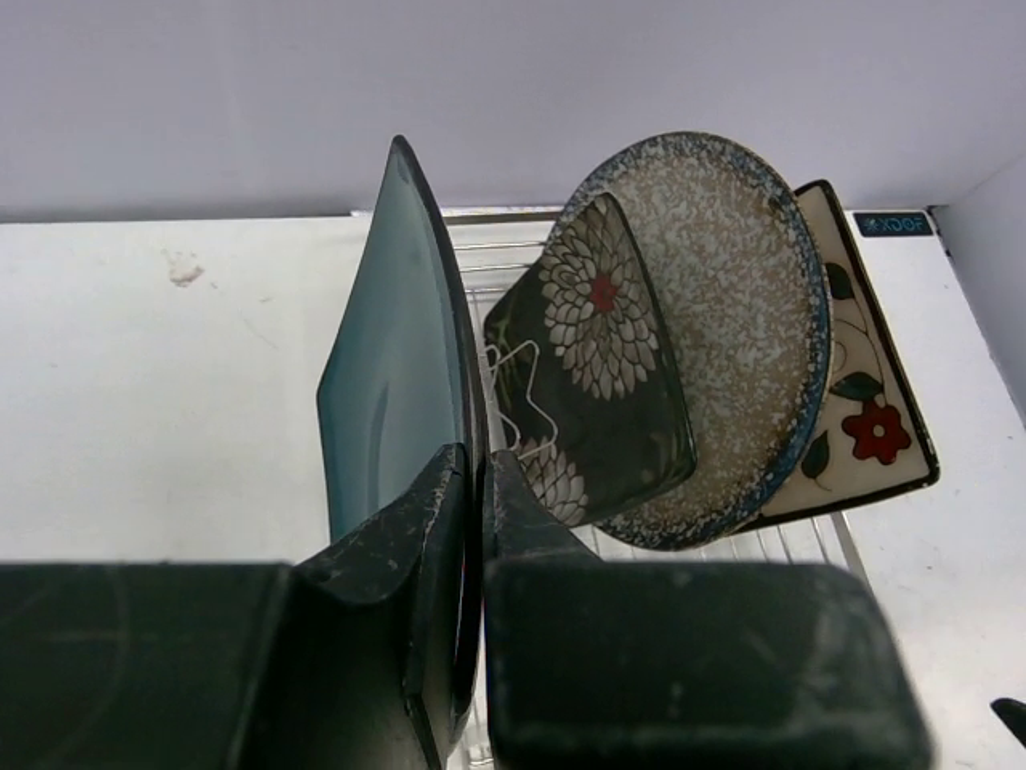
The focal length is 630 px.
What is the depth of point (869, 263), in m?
0.710
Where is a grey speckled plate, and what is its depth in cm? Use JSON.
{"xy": [722, 231], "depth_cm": 38.3}
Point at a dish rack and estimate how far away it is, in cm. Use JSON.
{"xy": [497, 241], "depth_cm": 60.9}
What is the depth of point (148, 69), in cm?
40.6
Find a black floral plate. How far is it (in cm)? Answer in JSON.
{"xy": [589, 393], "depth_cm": 42.1}
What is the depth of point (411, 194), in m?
0.189
